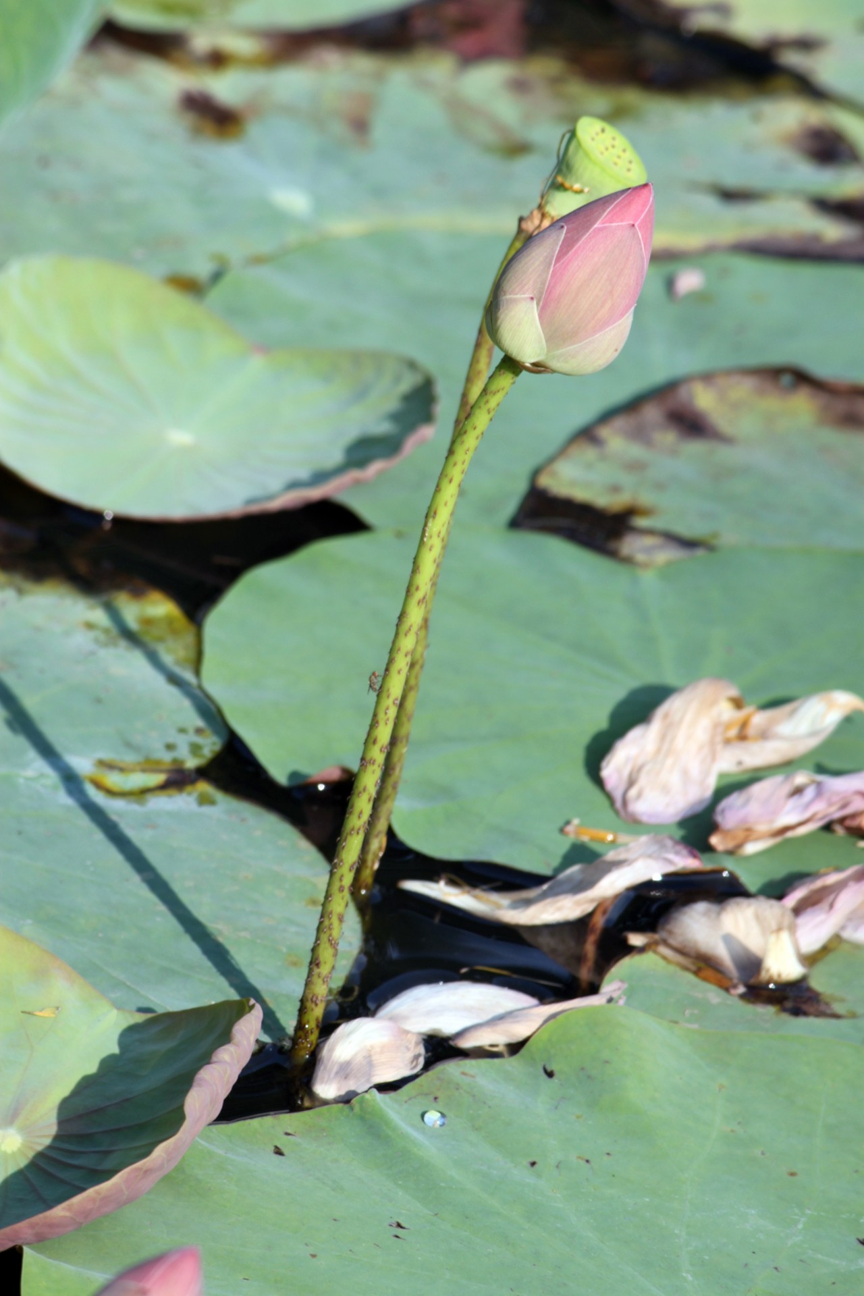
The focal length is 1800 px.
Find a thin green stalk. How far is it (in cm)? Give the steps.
Location: (390, 704)
Edge pixels: (291, 1056), (504, 356)
Apparent size = √((504 − 291)² + (1056 − 356)²) = 732 px
True size ≈ 32.1 cm
Depth = focal length × true size / apparent size = 1800 × 32.1 / 732 = 78.9 cm
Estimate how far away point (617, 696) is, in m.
1.16
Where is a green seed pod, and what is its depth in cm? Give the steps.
Location: (591, 167)
Edge pixels: (542, 210), (624, 139)
Apparent size = √((624 − 542)² + (210 − 139)²) = 108 px
True size ≈ 4.8 cm
Depth = focal length × true size / apparent size = 1800 × 4.8 / 108 = 80.0 cm
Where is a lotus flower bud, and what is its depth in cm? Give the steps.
Location: (576, 287)
Edge pixels: (518, 362), (651, 185)
Apparent size = √((651 − 518)² + (362 − 185)²) = 221 px
True size ≈ 8.7 cm
Depth = focal length × true size / apparent size = 1800 × 8.7 / 221 = 70.9 cm
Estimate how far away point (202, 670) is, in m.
1.15
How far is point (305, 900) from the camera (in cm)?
101.0
